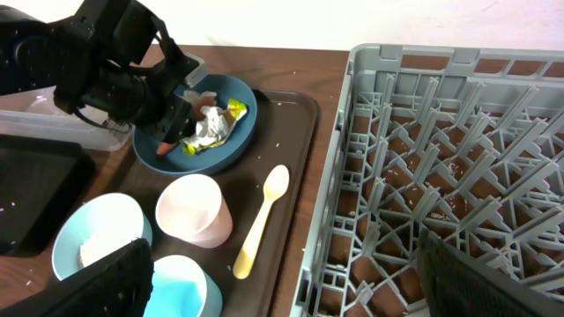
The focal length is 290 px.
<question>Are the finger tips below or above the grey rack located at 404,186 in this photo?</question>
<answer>below</answer>
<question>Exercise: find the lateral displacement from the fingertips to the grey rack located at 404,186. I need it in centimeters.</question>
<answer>16.3 centimeters to the right</answer>
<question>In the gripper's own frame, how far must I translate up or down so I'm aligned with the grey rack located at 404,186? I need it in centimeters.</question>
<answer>12.1 centimeters down</answer>
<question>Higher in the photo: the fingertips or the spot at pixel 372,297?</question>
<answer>the fingertips</answer>
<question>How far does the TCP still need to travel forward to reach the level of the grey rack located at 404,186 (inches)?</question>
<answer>10.1 inches</answer>
